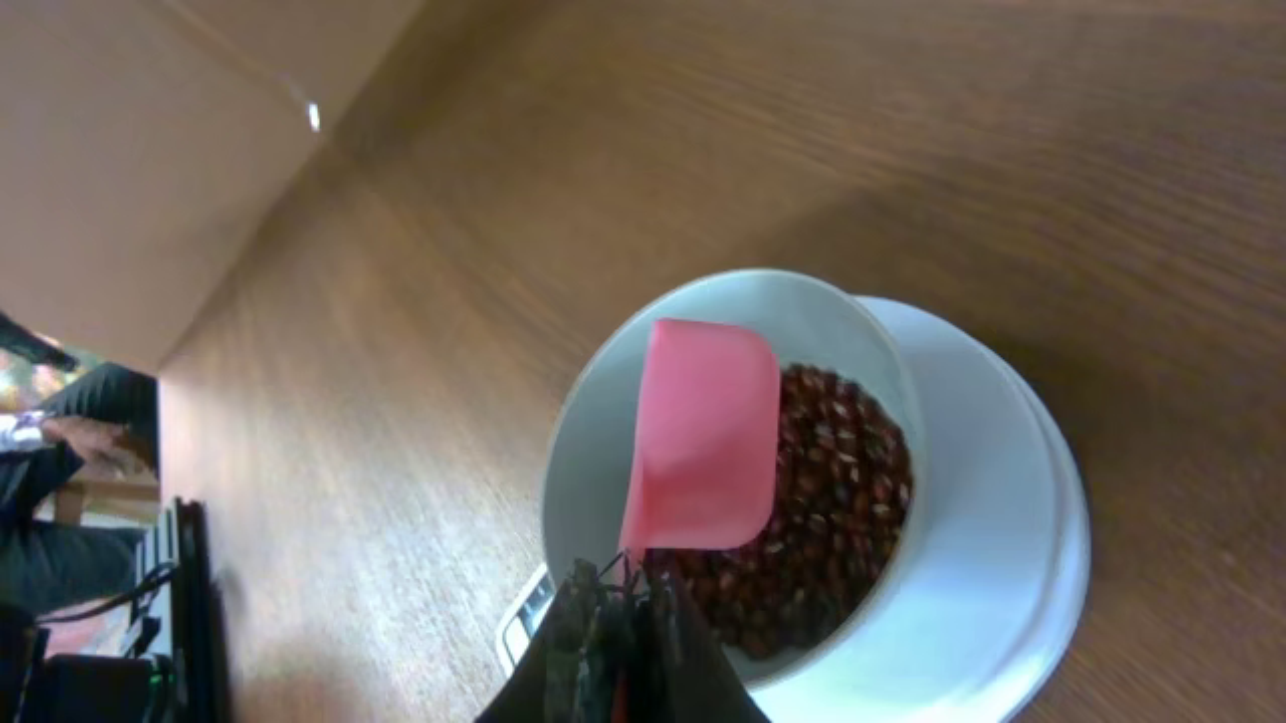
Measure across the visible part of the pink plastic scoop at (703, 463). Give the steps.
Real size ≈ 4.0 cm
Endpoints: (693, 546), (722, 325)
Size in the image = sqrt((722 - 693)^2 + (546 - 325)^2) = 223 px
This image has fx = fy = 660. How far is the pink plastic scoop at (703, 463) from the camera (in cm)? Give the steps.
Distance = focal length * real size / size in the image = 660 * 4.0 / 223 = 11.8 cm
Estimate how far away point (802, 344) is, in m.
0.21
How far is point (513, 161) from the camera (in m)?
0.50
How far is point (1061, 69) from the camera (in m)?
0.26
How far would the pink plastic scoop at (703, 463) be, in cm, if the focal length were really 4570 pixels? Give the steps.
Distance = focal length * real size / size in the image = 4570 * 4.0 / 223 = 82.0 cm
